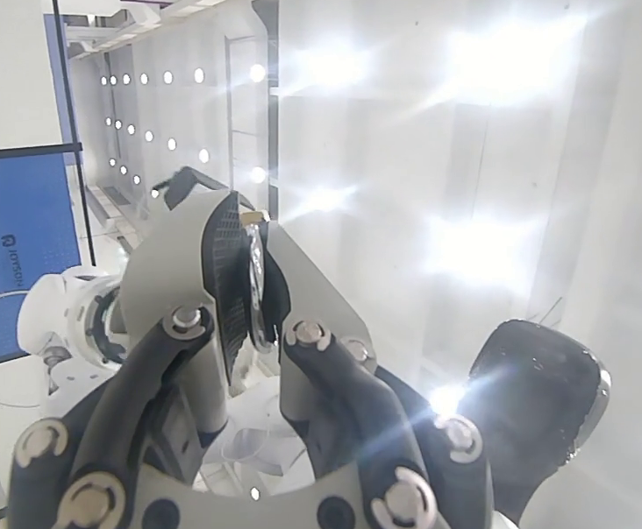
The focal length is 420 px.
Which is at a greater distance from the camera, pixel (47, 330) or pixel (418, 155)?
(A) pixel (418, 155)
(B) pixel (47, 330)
(A) pixel (418, 155)
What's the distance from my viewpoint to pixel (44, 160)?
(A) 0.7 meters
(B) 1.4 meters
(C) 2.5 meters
(C) 2.5 meters
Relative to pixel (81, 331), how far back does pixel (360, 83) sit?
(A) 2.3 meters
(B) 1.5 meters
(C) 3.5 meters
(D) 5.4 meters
(D) 5.4 meters
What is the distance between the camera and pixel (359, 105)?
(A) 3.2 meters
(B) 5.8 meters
(B) 5.8 meters
